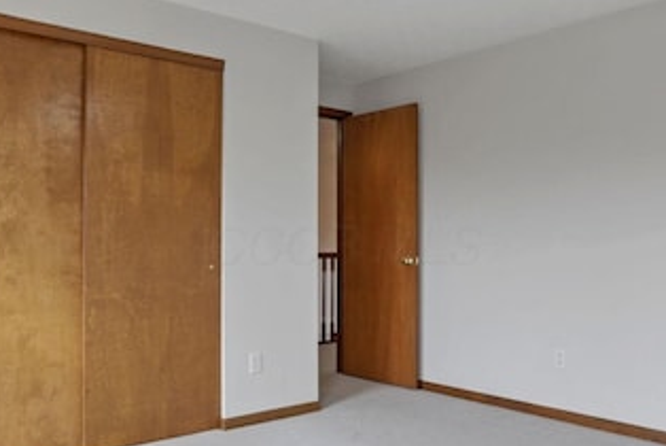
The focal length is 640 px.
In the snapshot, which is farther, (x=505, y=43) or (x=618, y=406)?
(x=505, y=43)

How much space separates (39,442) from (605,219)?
130 inches

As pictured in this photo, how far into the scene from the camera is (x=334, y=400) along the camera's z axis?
4.44 metres

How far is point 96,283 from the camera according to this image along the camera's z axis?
3359 mm

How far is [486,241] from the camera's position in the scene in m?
4.42

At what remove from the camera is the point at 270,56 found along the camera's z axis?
13.2 ft

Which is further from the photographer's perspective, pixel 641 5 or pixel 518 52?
pixel 518 52

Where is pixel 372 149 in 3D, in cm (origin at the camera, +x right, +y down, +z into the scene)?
(32, -58, 517)

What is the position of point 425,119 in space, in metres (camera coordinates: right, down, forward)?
(0.70, -0.77, 4.87)

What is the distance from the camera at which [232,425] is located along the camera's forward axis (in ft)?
12.4

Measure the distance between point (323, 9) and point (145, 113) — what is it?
3.78ft

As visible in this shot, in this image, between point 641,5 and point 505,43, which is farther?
point 505,43

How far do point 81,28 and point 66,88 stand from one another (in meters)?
0.31

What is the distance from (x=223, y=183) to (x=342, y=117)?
1.85 m

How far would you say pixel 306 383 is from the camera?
4.13 m

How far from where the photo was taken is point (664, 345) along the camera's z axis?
137 inches

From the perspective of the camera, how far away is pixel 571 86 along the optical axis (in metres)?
3.95

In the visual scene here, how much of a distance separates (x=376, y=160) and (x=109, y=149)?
2.29m

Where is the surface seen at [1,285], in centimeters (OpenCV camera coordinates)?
(-157, 30, 307)

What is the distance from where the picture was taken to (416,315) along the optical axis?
189 inches

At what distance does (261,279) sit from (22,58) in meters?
1.75
